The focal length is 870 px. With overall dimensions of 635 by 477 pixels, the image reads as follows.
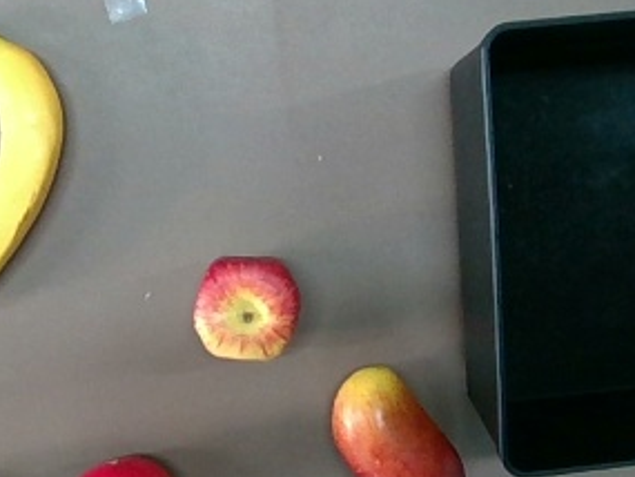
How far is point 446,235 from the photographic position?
575mm

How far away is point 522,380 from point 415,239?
121 mm

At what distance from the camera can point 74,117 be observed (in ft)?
1.802

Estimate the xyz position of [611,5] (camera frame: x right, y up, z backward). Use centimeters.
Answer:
(18.0, 14.3, -56.4)

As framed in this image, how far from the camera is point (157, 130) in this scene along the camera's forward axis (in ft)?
1.816

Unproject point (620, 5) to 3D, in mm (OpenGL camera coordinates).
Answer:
(186, 143, -564)

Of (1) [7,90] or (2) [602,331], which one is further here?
(2) [602,331]

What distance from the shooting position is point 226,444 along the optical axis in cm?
58.3

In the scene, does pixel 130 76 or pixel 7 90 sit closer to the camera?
pixel 7 90

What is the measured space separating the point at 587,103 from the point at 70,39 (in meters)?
0.329

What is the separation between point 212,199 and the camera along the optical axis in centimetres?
56.2

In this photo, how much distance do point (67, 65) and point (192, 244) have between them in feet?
0.454

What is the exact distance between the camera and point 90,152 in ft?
1.813

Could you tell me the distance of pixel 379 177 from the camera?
0.567m

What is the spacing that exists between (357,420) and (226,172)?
179 mm

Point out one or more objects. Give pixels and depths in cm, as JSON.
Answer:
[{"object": "box", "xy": [484, 270], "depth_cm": 49.8}, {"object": "apple", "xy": [248, 308], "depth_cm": 51.2}]

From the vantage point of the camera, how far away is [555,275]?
1.911 feet

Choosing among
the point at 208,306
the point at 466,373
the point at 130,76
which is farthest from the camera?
the point at 466,373
